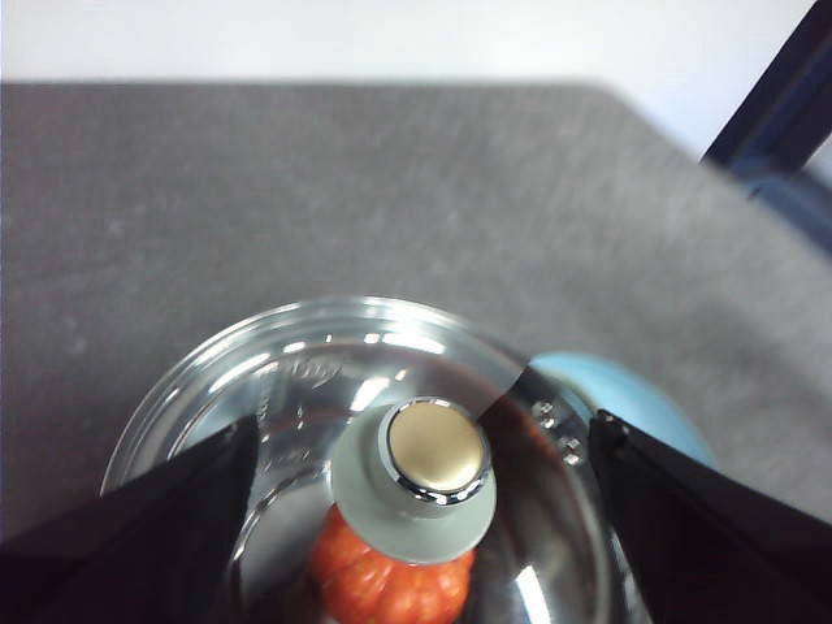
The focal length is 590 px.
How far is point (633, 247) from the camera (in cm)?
72.4
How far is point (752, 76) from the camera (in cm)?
121.9
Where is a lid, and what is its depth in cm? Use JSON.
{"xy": [378, 430], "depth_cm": 22.6}
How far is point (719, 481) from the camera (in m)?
0.096
